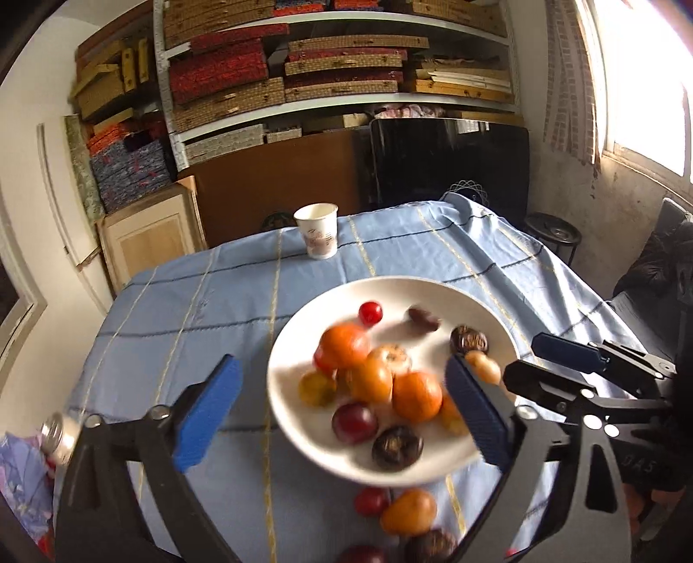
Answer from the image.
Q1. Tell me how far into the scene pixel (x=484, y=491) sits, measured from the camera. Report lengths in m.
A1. 0.152 meters

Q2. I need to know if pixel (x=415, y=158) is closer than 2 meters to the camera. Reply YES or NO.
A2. YES

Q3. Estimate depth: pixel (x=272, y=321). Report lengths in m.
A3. 0.355 meters

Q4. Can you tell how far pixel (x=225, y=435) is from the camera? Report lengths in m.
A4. 0.223 meters

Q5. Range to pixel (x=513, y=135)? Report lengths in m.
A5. 1.060 meters

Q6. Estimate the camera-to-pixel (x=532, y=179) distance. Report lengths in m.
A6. 1.228 meters

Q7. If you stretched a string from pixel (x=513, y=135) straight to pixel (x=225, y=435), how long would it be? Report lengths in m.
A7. 1.656 meters

